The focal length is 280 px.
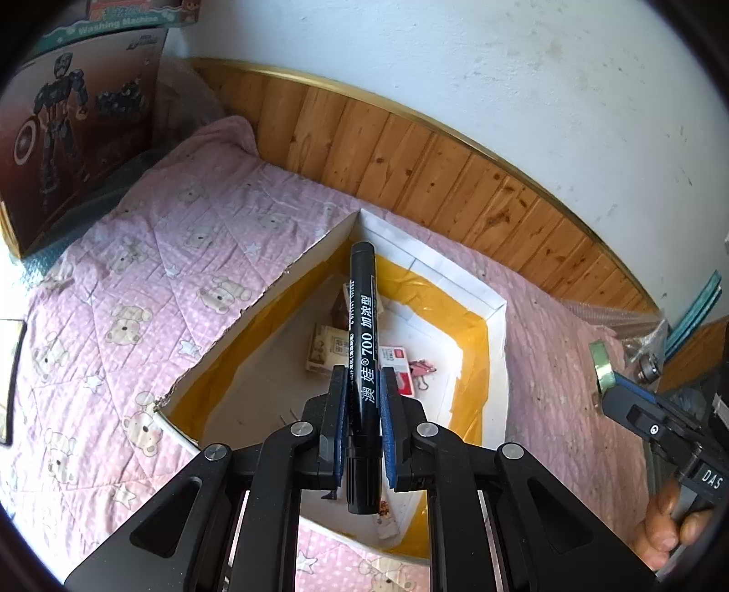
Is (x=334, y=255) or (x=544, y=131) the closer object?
(x=334, y=255)

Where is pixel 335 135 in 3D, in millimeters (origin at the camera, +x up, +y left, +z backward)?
(348, 52, -511)

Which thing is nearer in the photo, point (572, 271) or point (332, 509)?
point (332, 509)

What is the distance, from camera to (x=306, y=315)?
0.348 meters

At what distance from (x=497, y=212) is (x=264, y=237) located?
49.2cm

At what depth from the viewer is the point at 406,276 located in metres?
0.359

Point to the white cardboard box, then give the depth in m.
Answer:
(495, 319), 0.328 m

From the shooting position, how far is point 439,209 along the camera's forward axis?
0.587 metres

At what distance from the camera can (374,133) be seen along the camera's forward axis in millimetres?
496

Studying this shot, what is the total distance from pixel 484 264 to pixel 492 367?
39.3 cm

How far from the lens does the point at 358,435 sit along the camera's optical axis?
3.98 inches

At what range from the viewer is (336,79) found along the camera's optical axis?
1.406ft

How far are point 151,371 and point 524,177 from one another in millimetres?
711

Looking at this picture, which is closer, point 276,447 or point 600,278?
point 276,447

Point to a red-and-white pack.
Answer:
[397, 367]

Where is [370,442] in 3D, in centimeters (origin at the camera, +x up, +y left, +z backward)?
(-5.4, -0.4, -9.9)

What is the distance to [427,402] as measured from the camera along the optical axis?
32.8cm

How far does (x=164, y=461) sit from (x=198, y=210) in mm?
384

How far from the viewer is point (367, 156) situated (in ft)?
1.750

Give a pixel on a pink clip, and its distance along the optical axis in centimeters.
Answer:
[422,367], 35.2 centimeters

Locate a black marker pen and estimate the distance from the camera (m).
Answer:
(362, 319), 0.131 m
